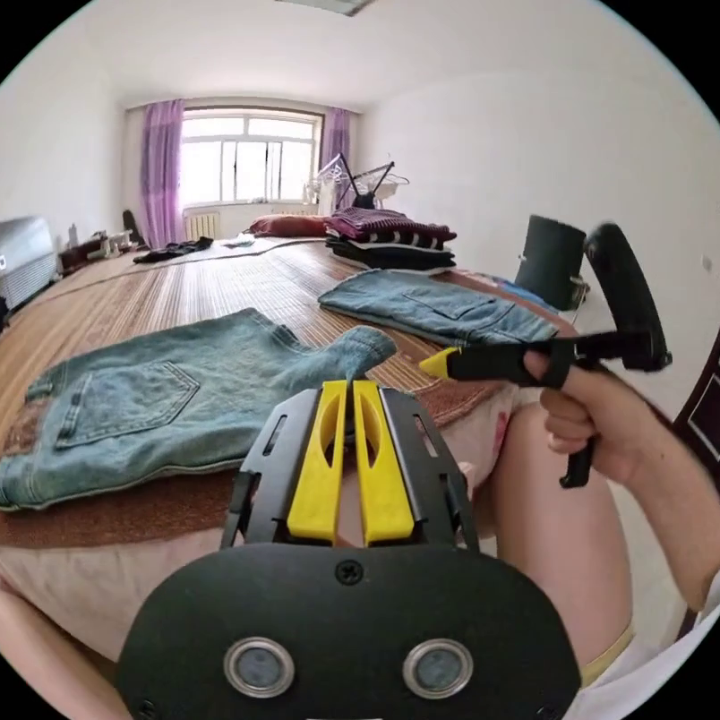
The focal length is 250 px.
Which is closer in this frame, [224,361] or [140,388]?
[140,388]

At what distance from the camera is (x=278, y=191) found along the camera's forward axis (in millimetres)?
3827

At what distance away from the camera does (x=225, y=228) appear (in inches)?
144.32

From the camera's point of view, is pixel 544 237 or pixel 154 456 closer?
pixel 154 456

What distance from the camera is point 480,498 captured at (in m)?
0.352

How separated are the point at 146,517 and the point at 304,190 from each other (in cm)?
489.7

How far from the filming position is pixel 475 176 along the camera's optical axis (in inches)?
89.10

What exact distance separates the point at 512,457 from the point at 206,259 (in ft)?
4.495

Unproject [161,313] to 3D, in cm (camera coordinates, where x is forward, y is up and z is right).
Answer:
(52.9, 13.0, -50.7)

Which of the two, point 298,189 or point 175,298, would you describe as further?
point 298,189

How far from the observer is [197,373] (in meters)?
0.331

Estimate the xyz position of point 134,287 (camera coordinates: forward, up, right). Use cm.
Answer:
(70.8, 29.7, -84.1)

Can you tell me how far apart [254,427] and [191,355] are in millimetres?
219

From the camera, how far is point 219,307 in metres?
0.578

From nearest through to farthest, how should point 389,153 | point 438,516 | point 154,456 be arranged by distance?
1. point 438,516
2. point 154,456
3. point 389,153

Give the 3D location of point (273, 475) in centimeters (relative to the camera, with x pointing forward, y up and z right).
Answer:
(7.1, -3.6, -2.7)

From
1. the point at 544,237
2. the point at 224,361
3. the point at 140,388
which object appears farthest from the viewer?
the point at 544,237

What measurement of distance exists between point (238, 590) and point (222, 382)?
333mm

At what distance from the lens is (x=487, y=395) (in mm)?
354

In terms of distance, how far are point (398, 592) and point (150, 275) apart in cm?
127.3

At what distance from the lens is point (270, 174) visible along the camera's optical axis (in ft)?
11.819

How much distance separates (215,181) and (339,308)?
14.882ft

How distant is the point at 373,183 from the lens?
2981 mm
